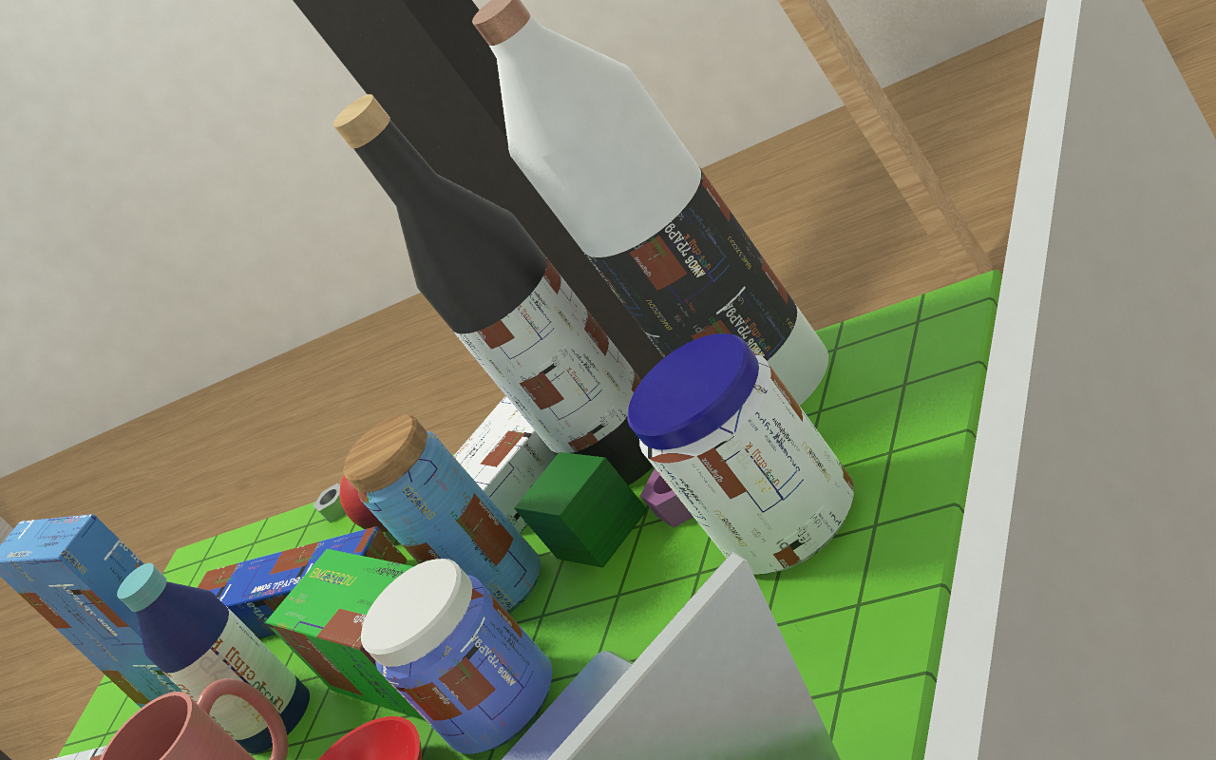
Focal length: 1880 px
<question>Compare the depth of the nut located at (330, 503) and the bottle located at (639, 199); which is closer to the camera?</question>
<answer>The bottle.</answer>
<question>Compare the depth of the point at (323, 653) and the jar located at (740, 453); which is closer to the camera?</question>
<answer>The jar located at (740, 453).</answer>
<question>Compare the depth of the point at (457, 528) and the point at (123, 58); which is closer to the camera?</question>
<answer>The point at (457, 528).</answer>
<question>Compare the depth of the point at (406, 722) and the point at (11, 678); which is closer to the camera?</question>
<answer>The point at (406, 722).</answer>
<question>Say how far the jar located at (740, 453) is from the nut located at (330, 503). In meters, please.</question>
<answer>Around 0.511 m.</answer>
<question>Give the 3D distance separating the point at (123, 58) and the bottle located at (639, 199). In meters, please.</question>
<answer>Around 3.076 m.</answer>
